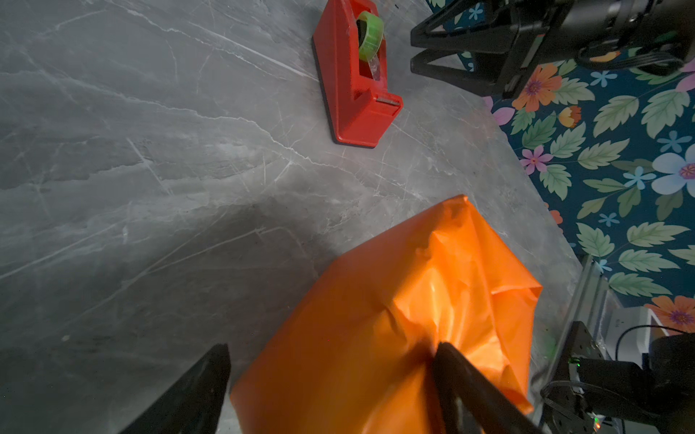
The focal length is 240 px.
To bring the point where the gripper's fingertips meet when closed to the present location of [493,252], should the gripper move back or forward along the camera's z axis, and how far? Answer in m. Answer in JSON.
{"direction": "forward", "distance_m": 0.023}

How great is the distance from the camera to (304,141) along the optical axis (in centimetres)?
25.4

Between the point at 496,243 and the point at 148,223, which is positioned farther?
the point at 148,223

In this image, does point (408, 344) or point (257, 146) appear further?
point (257, 146)

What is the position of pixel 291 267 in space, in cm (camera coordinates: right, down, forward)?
(-3.8, 4.0, 20.6)

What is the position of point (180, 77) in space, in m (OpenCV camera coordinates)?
(-0.137, -0.115, 0.213)

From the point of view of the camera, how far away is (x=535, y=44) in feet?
0.65

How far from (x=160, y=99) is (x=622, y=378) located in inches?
22.54

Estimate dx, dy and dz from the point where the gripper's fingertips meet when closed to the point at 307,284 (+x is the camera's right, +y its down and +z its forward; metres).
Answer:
(-0.025, 0.004, 0.112)

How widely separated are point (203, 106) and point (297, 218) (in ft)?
0.41

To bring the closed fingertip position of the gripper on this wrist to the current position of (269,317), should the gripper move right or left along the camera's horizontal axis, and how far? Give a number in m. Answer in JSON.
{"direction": "left", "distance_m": 0.051}

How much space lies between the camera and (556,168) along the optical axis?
57.7 cm

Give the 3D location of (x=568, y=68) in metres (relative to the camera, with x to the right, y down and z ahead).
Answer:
(0.487, -0.292, 0.507)

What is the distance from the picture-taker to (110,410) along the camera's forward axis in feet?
0.44

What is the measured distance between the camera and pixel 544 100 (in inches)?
21.59

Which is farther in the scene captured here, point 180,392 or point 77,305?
point 77,305

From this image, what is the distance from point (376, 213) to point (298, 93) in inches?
6.00

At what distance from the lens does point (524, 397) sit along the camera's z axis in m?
0.10

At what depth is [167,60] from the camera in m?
0.21

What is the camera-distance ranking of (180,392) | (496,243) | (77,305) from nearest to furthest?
(180,392) < (496,243) < (77,305)

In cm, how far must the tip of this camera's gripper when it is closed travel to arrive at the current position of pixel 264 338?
10.7

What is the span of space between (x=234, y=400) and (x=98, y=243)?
0.409 feet

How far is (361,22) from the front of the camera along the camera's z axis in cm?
26.7

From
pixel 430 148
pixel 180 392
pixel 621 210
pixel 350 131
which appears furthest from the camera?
pixel 621 210

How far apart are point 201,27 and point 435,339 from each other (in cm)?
31.4

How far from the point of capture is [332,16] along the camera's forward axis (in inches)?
10.48

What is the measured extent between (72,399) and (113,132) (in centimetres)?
15.9
